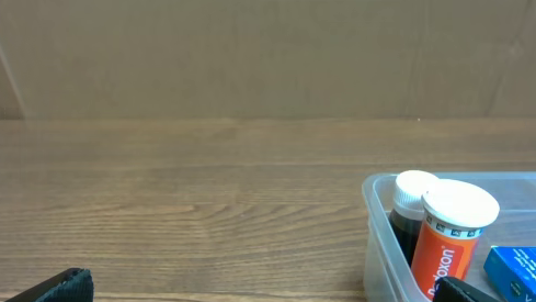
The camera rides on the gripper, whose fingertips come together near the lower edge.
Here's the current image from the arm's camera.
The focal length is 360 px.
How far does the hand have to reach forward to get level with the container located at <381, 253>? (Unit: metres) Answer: Only counting the approach direction, the container located at <381, 253> is forward of the fingertip plane by 0.099 metres.
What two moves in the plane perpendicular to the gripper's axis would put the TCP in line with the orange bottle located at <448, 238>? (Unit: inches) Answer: The in-plane displacement from the gripper axis to the orange bottle located at <448, 238> amounts to 3.6 inches to the right and 1.4 inches down.
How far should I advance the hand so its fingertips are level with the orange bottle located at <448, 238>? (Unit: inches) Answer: The approach depth from the fingertips to the orange bottle located at <448, 238> is about 2.7 inches.
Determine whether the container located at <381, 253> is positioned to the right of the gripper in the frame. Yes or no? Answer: Yes
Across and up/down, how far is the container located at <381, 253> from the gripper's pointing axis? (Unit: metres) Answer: To center the container located at <381, 253> on the tool axis, the gripper moves 0.074 metres to the right and 0.072 metres down.
